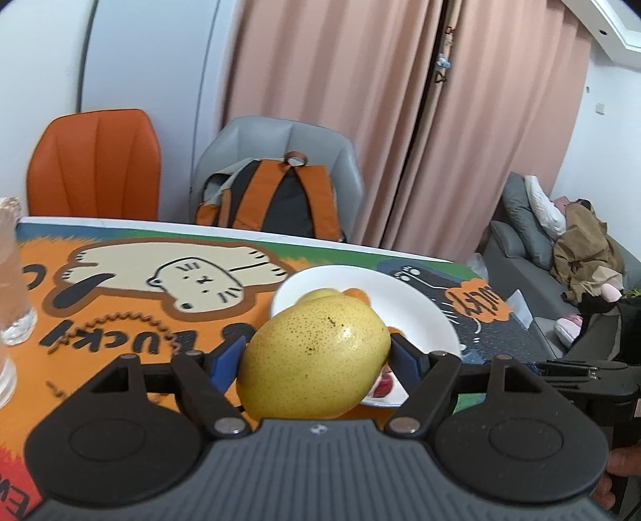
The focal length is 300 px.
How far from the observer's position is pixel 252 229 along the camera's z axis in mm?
658

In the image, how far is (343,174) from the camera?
796 millimetres

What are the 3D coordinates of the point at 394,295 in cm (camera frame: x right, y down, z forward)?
(9.9, 3.6, 37.1)

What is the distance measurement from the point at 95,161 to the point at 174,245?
67.5 cm

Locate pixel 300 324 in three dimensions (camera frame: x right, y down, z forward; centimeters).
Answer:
(-0.7, 2.3, 12.2)

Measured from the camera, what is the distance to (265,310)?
0.339 m

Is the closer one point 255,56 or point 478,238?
point 255,56

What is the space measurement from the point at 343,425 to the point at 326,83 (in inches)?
59.63

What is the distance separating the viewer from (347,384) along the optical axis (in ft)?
0.369

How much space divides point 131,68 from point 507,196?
2285mm

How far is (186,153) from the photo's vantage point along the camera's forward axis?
0.915 meters

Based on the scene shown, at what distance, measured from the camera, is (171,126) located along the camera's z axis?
0.850 meters

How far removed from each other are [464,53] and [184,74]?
1.426 m

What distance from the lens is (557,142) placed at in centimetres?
160.7

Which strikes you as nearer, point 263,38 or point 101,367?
point 101,367

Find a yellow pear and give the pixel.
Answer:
(314,358)

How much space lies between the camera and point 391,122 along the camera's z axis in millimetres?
1384

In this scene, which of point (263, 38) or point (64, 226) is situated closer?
point (64, 226)
